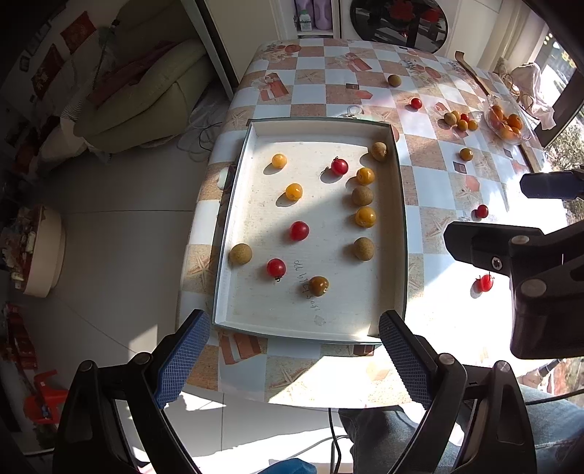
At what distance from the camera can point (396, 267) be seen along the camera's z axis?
254 millimetres

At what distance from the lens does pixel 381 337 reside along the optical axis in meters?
0.105

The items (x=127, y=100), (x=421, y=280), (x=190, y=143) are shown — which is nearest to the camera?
(x=421, y=280)

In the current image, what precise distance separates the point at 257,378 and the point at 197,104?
1401 millimetres

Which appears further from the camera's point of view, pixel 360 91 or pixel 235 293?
pixel 360 91

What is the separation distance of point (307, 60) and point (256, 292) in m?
0.505

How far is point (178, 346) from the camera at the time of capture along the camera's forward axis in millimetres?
78

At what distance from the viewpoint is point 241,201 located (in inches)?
11.75

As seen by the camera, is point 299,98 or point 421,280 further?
point 299,98

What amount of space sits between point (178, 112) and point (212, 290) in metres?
1.010

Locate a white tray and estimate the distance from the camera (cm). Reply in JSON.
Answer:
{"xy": [233, 204], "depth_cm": 27.4}

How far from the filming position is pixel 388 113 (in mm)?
316

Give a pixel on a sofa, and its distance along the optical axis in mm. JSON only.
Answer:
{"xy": [146, 91], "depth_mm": 630}

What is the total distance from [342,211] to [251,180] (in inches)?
5.36

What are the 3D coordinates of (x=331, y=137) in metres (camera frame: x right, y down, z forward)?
(0.057, -0.170, 0.311)

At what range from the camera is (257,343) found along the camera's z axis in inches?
10.03

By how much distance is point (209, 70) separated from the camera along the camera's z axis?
0.871m

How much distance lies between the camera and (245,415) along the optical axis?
2.457 feet

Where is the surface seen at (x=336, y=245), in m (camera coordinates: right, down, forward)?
(0.051, -0.004, 0.269)
